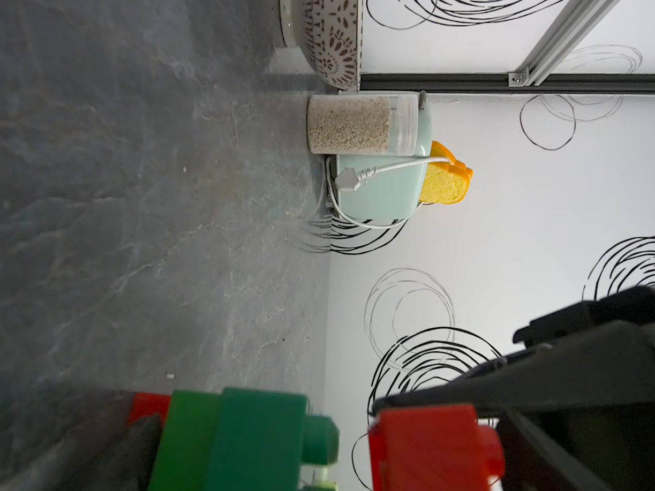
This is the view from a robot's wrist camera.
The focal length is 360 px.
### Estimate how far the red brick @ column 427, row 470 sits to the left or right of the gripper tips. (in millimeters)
19 mm right.

